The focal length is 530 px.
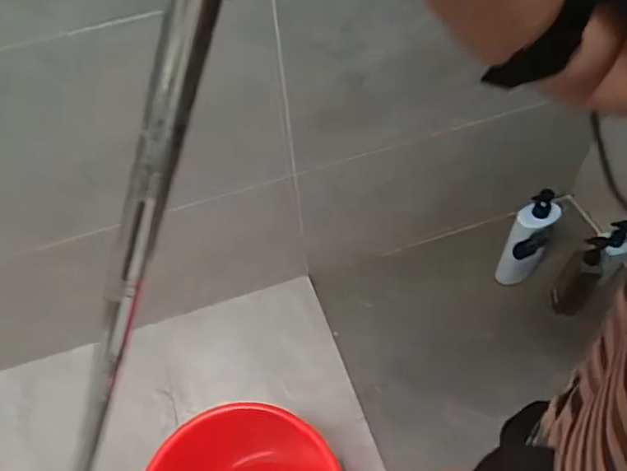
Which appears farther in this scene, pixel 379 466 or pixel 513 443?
pixel 379 466

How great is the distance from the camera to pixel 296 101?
100.0 centimetres

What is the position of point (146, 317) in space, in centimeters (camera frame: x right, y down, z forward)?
(-40.6, 19.8, 129.1)

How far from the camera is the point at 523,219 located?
47.33 inches

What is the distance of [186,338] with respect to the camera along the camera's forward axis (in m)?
1.297

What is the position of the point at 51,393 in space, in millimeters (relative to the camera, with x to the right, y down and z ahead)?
(-597, 359, 1214)

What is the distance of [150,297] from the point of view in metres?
1.262

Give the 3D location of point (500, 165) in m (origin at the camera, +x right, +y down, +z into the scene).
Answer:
(0.468, -0.176, 1.333)

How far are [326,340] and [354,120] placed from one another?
0.546 metres

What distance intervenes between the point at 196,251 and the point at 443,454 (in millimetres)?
710

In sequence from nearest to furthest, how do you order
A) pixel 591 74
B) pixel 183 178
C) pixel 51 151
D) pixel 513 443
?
pixel 591 74
pixel 513 443
pixel 51 151
pixel 183 178

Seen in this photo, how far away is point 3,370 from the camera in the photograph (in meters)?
1.268

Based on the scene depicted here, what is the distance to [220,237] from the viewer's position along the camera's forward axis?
4.021 feet

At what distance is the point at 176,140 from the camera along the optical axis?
0.246 meters

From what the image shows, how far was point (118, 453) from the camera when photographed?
113.3 cm

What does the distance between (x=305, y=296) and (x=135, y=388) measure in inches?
18.11

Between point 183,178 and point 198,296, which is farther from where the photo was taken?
point 198,296

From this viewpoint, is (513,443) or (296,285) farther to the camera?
(296,285)

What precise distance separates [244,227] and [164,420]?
46.6 cm

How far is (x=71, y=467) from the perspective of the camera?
1104mm

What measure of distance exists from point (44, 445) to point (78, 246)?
0.471 metres

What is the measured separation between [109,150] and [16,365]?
0.670 meters

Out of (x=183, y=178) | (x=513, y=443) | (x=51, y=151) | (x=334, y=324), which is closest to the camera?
(x=513, y=443)
